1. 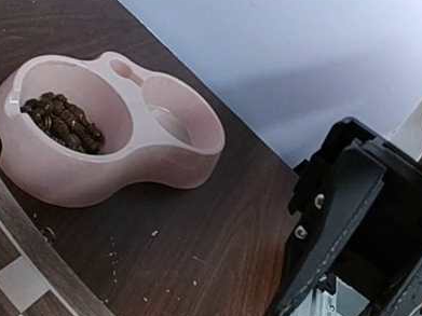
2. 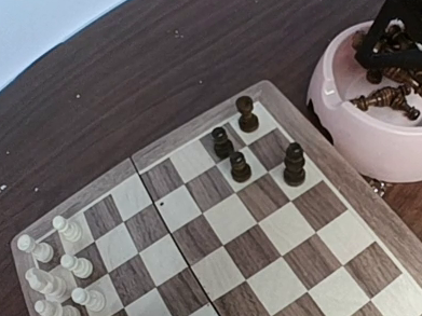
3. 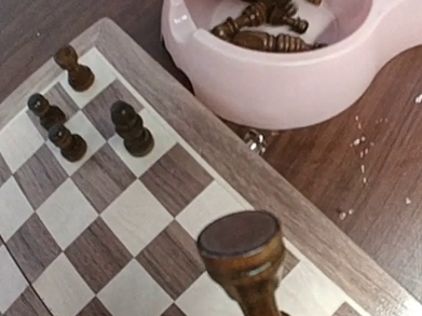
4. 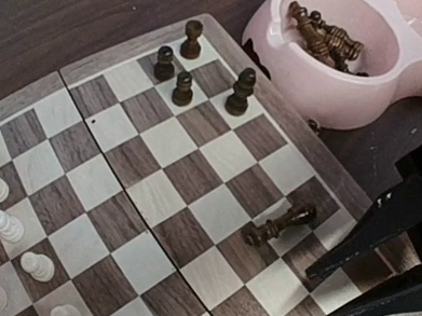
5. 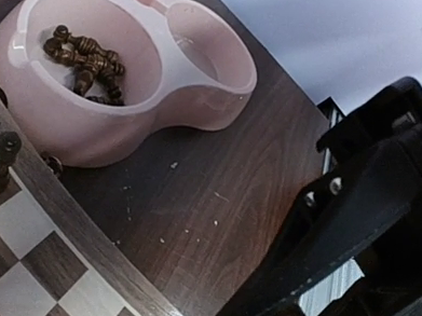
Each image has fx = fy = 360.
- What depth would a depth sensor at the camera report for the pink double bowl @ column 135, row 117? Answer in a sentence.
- The depth is 10.3in.
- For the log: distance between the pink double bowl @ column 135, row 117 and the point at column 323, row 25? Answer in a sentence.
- It's about 18.9in.
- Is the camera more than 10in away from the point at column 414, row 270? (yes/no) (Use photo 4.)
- No
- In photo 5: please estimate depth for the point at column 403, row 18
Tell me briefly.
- Approximately 21.5in.
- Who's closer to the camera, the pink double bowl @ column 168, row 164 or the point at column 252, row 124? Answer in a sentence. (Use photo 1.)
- It looks like the pink double bowl @ column 168, row 164 is nearer.
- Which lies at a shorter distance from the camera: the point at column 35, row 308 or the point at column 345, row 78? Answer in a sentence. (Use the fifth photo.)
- The point at column 35, row 308 is the nearer one.
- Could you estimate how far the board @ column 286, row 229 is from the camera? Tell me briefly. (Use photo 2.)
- Roughly 9.8in from the viewpoint.
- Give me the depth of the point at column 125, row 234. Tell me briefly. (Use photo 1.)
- Maybe 13.3in.
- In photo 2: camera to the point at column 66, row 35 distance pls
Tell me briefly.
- Maybe 19.9in.
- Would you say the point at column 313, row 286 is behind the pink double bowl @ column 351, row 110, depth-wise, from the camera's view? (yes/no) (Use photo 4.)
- No
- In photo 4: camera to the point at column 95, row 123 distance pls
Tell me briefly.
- Close to 9.8in.
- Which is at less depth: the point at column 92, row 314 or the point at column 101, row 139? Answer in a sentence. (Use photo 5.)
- The point at column 92, row 314 is in front.
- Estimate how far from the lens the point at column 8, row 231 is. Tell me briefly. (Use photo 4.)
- 7.7in.
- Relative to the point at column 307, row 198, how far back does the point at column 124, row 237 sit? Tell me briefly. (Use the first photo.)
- Estimated 5.9in.
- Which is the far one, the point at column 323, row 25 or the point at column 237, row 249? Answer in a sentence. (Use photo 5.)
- The more distant is the point at column 323, row 25.
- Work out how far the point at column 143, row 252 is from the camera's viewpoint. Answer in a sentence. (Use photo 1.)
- It's 13.3in away.
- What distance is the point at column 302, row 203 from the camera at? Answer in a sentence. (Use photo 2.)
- I'd estimate 10.1in.
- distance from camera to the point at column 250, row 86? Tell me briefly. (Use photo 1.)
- Roughly 27.7in from the viewpoint.
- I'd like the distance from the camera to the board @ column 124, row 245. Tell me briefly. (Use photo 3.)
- 7.3in or so.
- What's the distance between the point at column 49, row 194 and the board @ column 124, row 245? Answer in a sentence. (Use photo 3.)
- That's roughly 2.2in.
